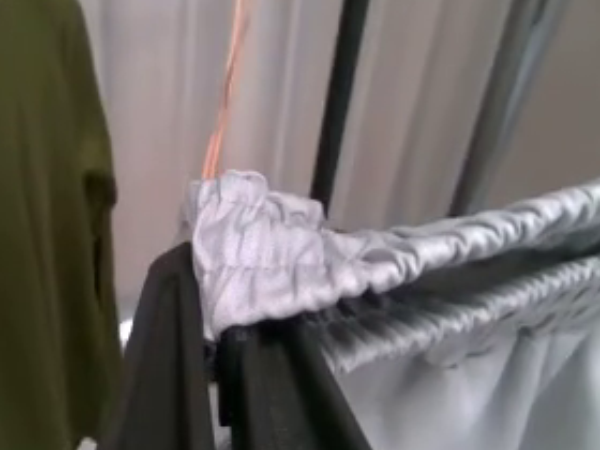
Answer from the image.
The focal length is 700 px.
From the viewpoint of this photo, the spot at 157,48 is 1.3 m away.
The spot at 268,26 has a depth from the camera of 1.4 m.
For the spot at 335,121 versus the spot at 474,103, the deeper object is the spot at 474,103.
